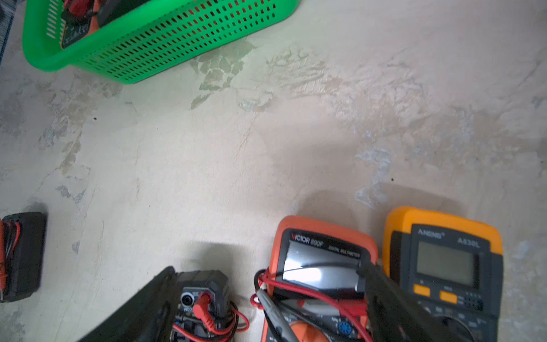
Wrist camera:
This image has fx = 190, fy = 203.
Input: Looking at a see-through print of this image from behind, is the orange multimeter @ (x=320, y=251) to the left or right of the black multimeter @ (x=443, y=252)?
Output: right
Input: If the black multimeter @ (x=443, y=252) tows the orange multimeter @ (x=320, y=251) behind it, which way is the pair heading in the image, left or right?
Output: right
